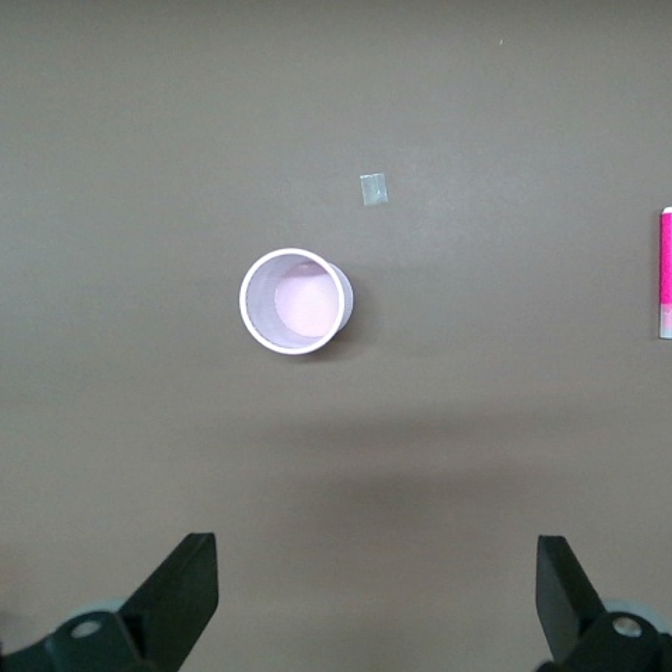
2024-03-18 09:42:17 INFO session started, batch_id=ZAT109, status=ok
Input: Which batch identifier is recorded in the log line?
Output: The recorded batch identifier is ZAT109.
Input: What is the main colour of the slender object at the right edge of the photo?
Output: It is mainly bright pink.
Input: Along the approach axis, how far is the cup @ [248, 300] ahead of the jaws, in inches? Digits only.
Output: 12.1
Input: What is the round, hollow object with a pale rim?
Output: A cup
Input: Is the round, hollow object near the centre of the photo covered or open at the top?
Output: It is open at the top.
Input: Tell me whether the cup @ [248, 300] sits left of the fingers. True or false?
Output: true
